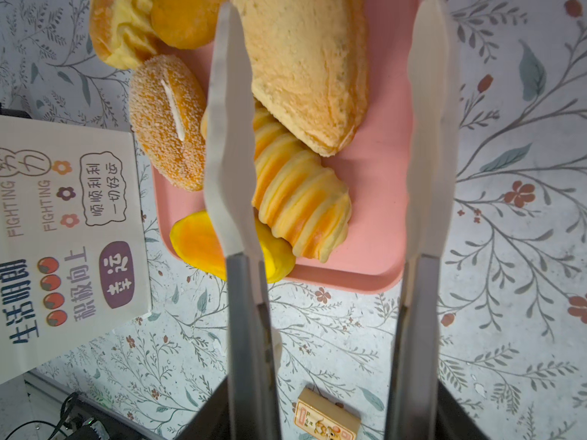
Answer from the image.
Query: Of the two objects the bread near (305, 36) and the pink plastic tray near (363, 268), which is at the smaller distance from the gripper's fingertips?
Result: the pink plastic tray
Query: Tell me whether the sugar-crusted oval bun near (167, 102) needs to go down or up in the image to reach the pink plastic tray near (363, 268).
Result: down
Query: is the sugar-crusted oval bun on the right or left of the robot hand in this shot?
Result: left
